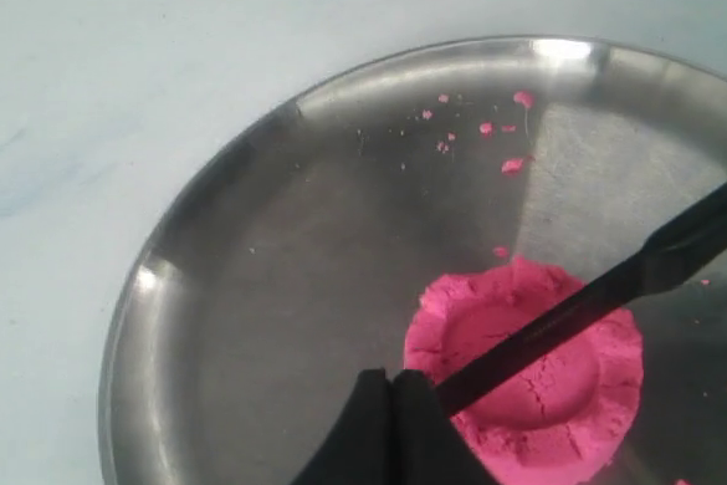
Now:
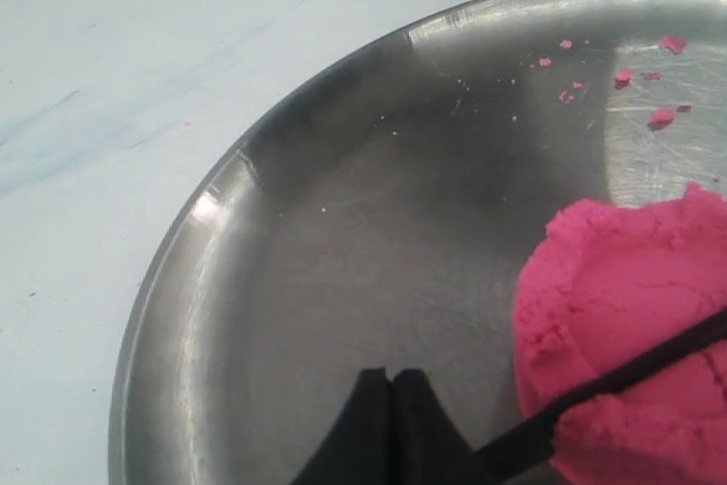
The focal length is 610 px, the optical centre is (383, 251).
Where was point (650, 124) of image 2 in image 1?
[503, 171]
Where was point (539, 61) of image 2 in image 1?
[423, 114]
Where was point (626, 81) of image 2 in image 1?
[488, 132]
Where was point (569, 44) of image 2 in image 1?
[446, 98]
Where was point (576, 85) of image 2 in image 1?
[450, 135]
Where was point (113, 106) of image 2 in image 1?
[58, 144]
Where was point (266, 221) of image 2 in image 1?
[207, 263]
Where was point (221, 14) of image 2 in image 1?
[150, 47]
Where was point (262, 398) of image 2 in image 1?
[215, 411]
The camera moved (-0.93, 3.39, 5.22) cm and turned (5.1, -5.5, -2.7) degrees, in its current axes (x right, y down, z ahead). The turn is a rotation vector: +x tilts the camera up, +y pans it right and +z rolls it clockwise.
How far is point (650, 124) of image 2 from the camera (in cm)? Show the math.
Same point in image 1: (503, 171)
Lens distortion: small
With the camera's turn undone = (503, 171) rotated by (-5.1, 5.5, 2.7) degrees = (567, 232)
Parallax in y = 232 - 124 = 108 px
Pixels from centre = 232 - 251 = -19 px
Depth = (focal length * move down - pixels from centre * move ahead) / parallax = (610 * 3.39 - (-19) * 5.22) / 108 = (2067.9 - (-99.18)) / 108 = 2167.08 / 108 = 20.1 cm
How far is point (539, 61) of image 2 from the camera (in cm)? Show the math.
Same point in image 1: (423, 114)
Lens distortion: small
With the camera's turn undone = (423, 114) rotated by (-5.1, 5.5, 2.7) degrees = (486, 172)
Parallax in y = 172 - 61 = 111 px
Pixels from centre = 172 - 251 = -79 px
Depth = (focal length * move down - pixels from centre * move ahead) / parallax = (610 * 3.39 - (-79) * 5.22) / 111 = (2067.9 - (-412.38)) / 111 = 2480.28 / 111 = 22.3 cm
